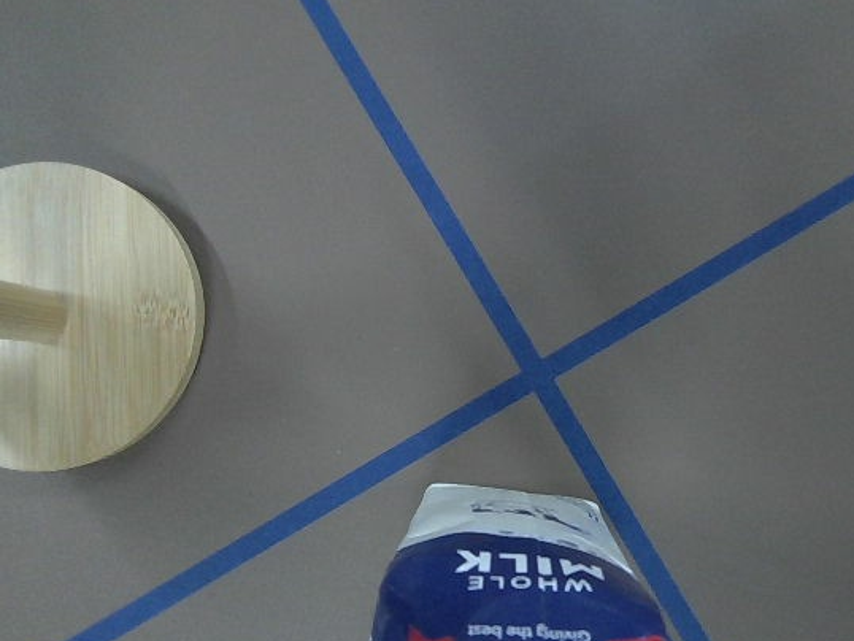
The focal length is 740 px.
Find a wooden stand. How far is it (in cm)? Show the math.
Location: (100, 283)
Edge pixels: (102, 175), (102, 457)
Apparent size = 457 - 175 = 282 px
Real size ≈ 11.7 cm
Depth = focal length · real size / apparent size = 740 · 11.7 / 282 = 30.7 cm
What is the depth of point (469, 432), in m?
0.319
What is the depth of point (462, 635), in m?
0.161
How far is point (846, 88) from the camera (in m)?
0.327
